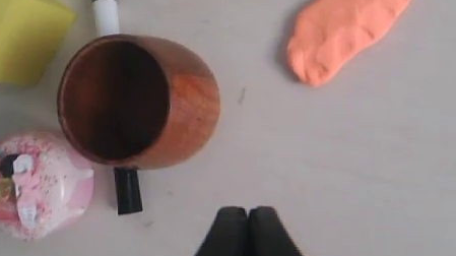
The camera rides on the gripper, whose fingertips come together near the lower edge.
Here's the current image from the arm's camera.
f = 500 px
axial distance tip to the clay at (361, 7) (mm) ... 186
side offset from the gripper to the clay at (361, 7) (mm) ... right 68
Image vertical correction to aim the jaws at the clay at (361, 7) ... up
